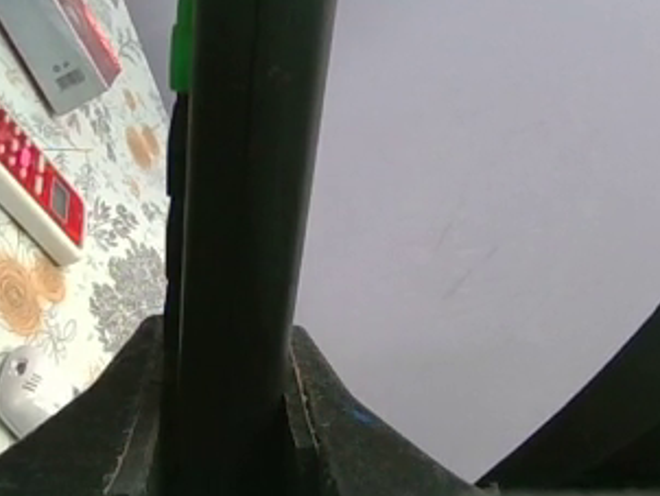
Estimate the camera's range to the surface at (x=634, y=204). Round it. About 78 centimetres
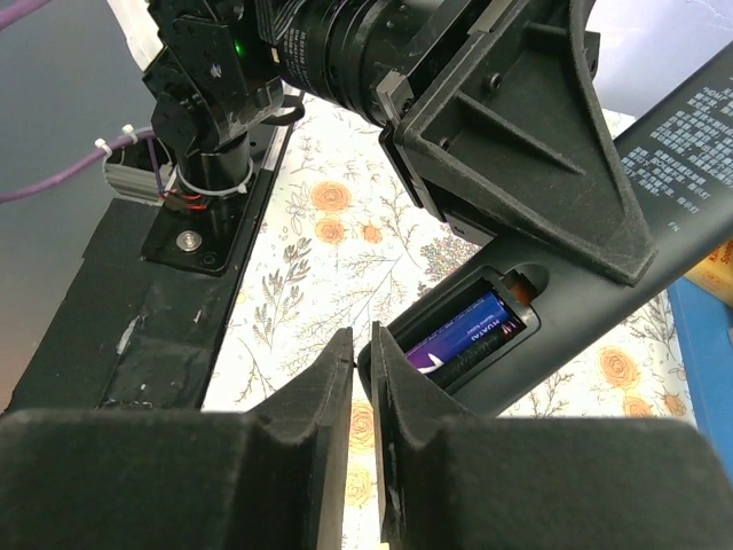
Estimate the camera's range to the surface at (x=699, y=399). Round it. About 38 centimetres
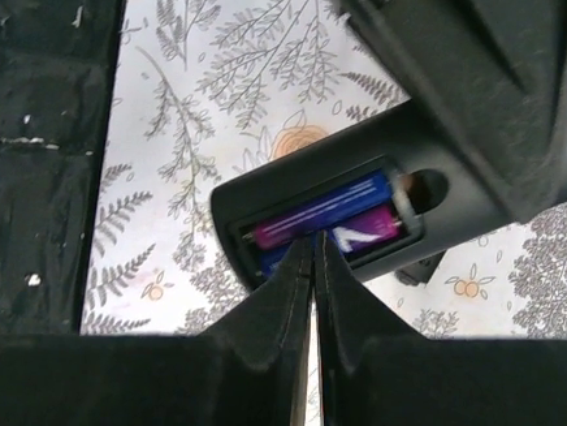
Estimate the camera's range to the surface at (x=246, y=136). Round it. About 30 centimetres
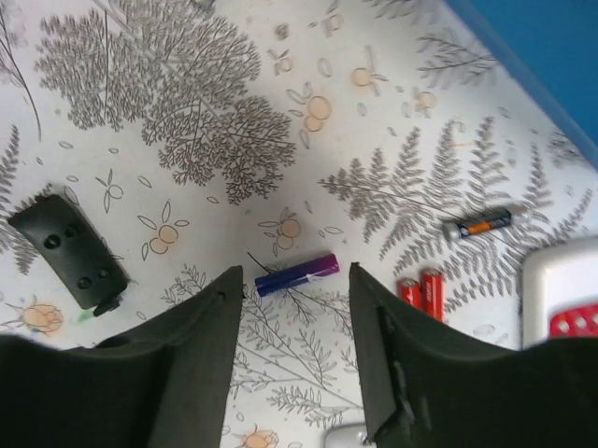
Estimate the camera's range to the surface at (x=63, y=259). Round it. About 18 centimetres
